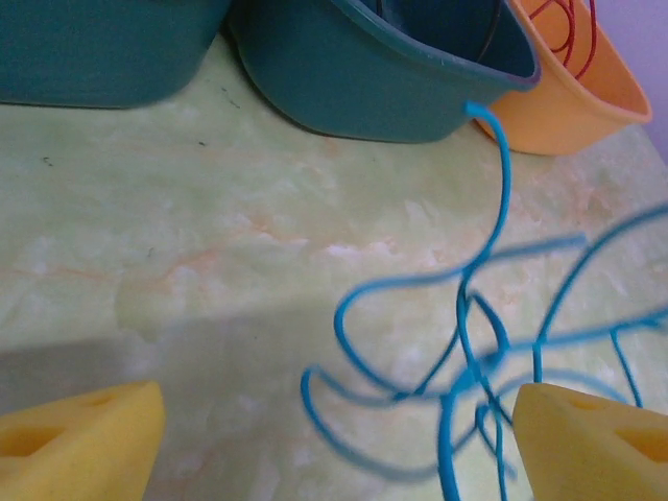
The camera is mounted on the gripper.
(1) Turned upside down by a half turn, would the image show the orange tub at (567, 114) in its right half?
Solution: No.
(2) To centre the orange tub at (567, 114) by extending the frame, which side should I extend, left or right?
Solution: Right.
